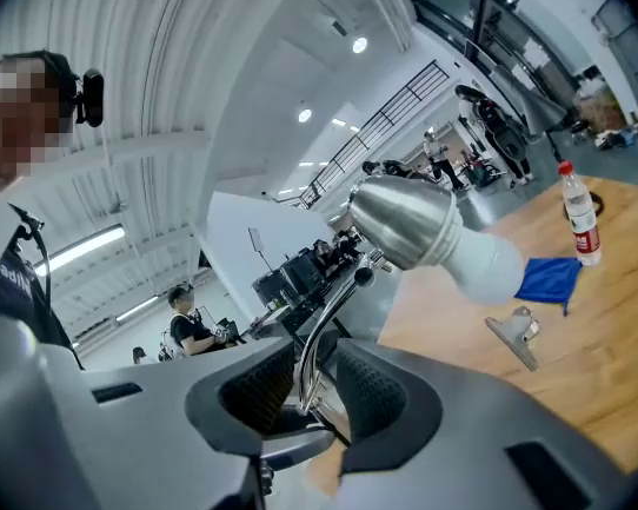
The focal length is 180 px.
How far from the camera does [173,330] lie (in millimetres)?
1203

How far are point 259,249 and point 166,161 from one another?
1820 millimetres

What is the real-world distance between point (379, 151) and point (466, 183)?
271.6cm

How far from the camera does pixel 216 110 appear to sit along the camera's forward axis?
1.252 metres

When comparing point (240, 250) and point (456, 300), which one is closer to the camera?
point (456, 300)

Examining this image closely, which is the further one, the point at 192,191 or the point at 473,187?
the point at 473,187

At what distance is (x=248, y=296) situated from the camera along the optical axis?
2739 millimetres

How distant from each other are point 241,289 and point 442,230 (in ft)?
9.852

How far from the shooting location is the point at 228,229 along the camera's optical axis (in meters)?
3.096

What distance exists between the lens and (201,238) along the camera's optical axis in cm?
265.0

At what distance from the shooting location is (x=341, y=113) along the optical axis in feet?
15.370

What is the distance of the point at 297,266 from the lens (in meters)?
3.711

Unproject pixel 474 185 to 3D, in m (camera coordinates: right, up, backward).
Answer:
(3.148, 1.402, -2.791)

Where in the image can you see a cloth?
[551,276]

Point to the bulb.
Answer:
(489, 269)

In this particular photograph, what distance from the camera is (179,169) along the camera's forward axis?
5.549 feet

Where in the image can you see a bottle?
(578, 222)

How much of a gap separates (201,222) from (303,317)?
95.12 inches

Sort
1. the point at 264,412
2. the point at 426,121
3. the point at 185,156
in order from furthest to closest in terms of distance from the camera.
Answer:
the point at 426,121 → the point at 185,156 → the point at 264,412

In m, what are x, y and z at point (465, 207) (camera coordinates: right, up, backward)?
(2.325, 0.748, -2.320)

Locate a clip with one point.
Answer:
(513, 333)
